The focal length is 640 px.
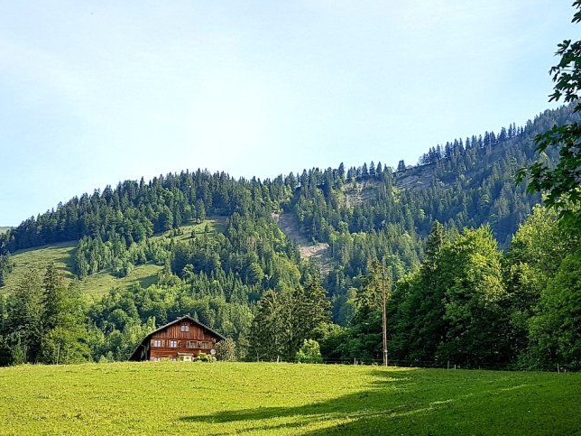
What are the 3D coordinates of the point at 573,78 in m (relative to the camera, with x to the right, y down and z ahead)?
(6.18, -3.01, 14.74)

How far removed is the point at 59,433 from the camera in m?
41.3

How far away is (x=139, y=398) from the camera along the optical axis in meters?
50.8

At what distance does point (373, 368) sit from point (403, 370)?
383 centimetres

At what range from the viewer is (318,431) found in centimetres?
3591

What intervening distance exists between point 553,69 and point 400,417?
25.2m

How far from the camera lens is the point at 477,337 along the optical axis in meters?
79.2

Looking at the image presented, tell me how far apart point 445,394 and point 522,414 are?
1676 centimetres

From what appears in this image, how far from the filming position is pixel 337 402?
47102 mm

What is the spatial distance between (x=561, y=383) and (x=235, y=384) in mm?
28324

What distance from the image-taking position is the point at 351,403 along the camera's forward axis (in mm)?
45513

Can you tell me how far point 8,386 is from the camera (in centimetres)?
5582

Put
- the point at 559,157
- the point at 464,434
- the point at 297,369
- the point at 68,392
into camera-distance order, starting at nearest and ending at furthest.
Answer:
the point at 559,157, the point at 464,434, the point at 68,392, the point at 297,369

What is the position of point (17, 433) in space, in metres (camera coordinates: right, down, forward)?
(-18.48, 14.58, 41.51)

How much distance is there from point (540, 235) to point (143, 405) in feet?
162

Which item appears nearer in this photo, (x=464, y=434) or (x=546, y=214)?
(x=464, y=434)

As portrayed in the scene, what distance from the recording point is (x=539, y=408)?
1164 inches

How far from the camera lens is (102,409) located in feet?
156

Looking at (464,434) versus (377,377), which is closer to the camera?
(464,434)

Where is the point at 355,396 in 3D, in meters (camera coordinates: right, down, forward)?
(4.94, 13.75, 48.72)

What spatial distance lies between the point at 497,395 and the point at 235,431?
1599 centimetres

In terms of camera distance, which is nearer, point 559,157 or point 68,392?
point 559,157

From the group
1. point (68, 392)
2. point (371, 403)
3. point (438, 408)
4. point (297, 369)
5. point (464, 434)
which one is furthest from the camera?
point (297, 369)
